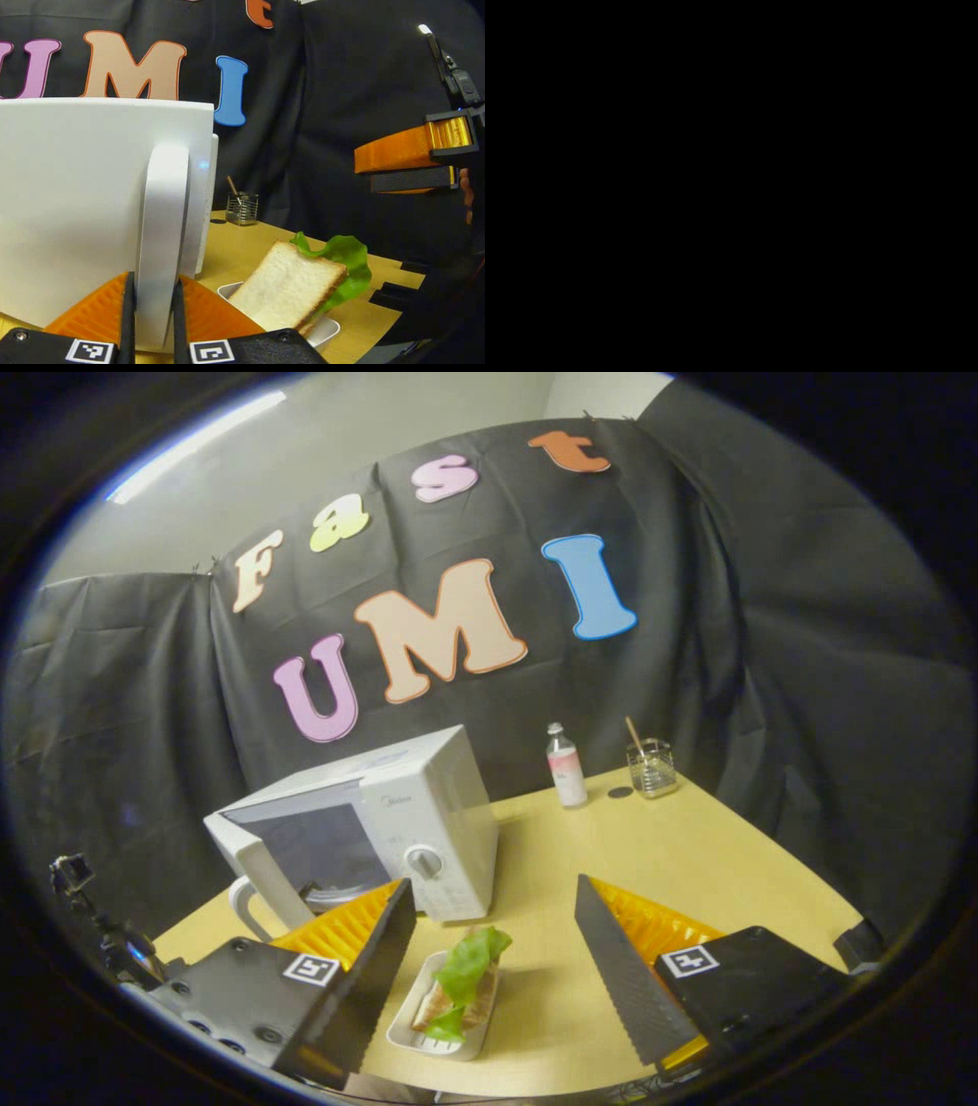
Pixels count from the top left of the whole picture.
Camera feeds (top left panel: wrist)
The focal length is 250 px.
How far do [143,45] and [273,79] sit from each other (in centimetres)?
54.6

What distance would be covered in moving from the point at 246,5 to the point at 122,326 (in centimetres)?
124.8

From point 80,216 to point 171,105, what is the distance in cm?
8.7

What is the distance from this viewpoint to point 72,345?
50 millimetres

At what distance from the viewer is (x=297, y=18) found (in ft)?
3.392

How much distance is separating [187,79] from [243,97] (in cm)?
23.5

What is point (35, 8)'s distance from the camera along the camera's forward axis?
403 millimetres

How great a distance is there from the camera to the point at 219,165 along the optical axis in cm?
87.6

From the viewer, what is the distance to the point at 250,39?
887 mm

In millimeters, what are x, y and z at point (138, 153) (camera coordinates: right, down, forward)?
(-54, -17, 120)

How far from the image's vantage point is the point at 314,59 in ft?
3.363

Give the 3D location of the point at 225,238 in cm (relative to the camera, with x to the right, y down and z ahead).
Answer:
(-3.7, 15.8, 59.8)

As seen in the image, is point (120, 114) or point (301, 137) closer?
point (120, 114)

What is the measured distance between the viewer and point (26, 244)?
108mm

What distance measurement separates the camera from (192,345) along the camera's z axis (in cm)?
6.6

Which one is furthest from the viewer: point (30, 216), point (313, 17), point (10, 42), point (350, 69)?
point (313, 17)

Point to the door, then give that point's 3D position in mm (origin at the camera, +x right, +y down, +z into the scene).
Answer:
(29, 200), at (-121, 16, 104)

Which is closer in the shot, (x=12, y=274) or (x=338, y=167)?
(x=12, y=274)
